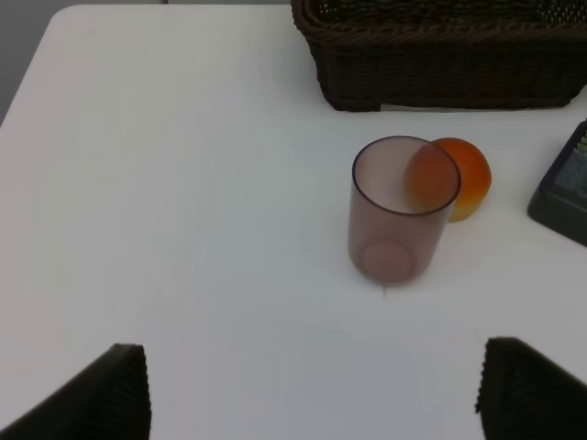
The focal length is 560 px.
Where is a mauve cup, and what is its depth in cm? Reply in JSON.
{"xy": [396, 226], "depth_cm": 35.4}
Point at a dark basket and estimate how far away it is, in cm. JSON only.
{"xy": [455, 54], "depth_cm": 46.1}
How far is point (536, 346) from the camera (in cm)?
39.8
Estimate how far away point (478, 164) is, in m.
0.44
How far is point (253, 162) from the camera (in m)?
0.50
